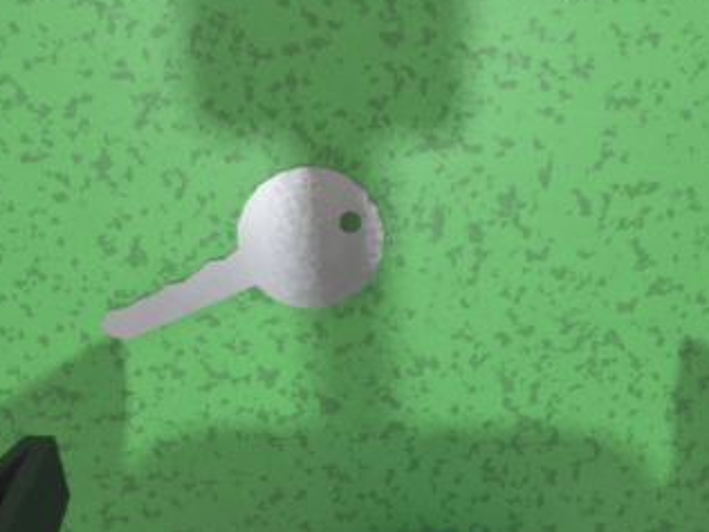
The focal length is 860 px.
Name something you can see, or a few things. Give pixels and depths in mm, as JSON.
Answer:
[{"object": "key", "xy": [277, 252], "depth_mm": 157}]

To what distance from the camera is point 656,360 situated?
0.167m

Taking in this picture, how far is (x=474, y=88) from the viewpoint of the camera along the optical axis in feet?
0.502

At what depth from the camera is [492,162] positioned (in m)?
0.157

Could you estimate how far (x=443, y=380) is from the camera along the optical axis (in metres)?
0.168

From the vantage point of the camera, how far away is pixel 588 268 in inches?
6.38

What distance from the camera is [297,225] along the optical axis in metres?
0.156

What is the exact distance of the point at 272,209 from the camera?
0.509 ft
